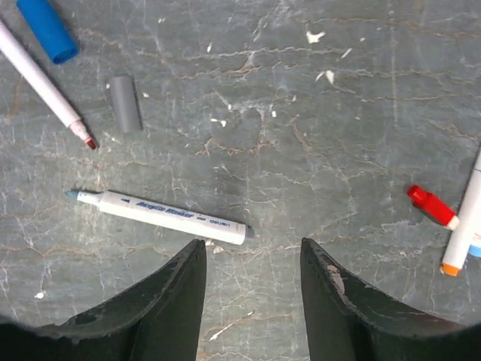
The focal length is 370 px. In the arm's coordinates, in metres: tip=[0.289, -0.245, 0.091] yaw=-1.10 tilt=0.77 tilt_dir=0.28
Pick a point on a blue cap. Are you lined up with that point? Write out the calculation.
Blue cap: pixel (44, 20)
Where the gripper would land if lowered vertically: (230, 216)
Gap right in the image ≈ -0.094 m
Gap up in the image ≈ 0.108 m
Image right, in the arm's axes = (cos(yaw), sin(yaw)) = (cos(-1.10), sin(-1.10)) = (0.454, -0.891)
Image up, in the arm's axes = (-sin(yaw), cos(yaw)) = (0.891, 0.454)
Move = gap right × image right + gap up × image up = -0.094 × (0.454, -0.891) + 0.108 × (0.891, 0.454) = (0.054, 0.133) m
New position = tip + move = (0.289, -0.245) + (0.054, 0.133) = (0.343, -0.112) m
Length of the move = √(0.054² + 0.133²) = 0.144 m
Lined up (within 0.02 m)? 0.144 ≥ 0.02, so no
